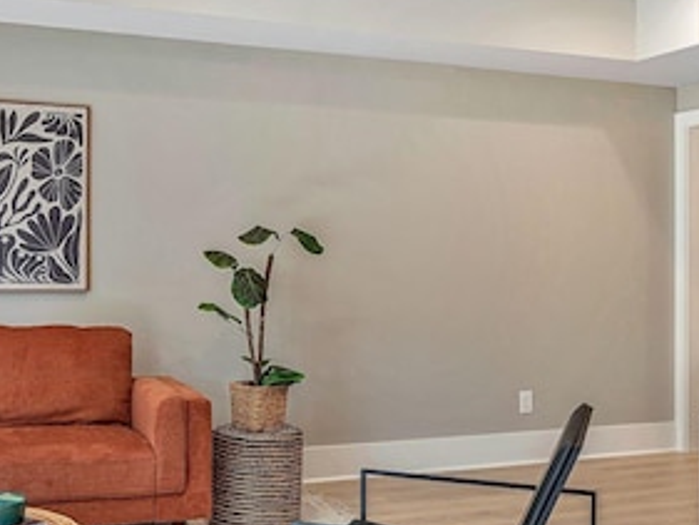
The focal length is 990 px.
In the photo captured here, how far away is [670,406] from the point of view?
5.96 m

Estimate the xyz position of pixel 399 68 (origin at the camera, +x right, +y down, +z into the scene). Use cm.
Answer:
(26, -103, 529)

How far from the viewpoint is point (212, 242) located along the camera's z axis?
16.1 feet

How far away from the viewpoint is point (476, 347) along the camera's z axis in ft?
17.9

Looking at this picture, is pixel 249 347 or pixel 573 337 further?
pixel 573 337

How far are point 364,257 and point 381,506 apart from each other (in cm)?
133

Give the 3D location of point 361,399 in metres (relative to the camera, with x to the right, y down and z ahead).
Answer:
(0.07, 0.72, 5.19)

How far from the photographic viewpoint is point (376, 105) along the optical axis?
5.24 m

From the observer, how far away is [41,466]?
354 cm

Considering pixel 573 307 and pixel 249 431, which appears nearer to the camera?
pixel 249 431

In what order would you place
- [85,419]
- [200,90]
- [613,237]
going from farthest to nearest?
[613,237], [200,90], [85,419]

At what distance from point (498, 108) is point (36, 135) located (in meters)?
2.47

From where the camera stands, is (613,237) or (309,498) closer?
(309,498)

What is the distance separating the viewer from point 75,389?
414cm

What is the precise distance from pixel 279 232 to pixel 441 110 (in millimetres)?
1138

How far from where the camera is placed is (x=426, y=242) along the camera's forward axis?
17.6 ft

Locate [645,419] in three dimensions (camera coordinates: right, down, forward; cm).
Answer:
(177, 94, 589)

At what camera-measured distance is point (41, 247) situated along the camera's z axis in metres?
4.60

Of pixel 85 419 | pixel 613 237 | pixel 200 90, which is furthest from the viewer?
pixel 613 237

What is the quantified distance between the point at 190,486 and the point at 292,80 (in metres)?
2.24

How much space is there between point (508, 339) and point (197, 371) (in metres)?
1.78

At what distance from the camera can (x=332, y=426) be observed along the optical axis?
513cm

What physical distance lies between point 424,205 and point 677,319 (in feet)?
5.95
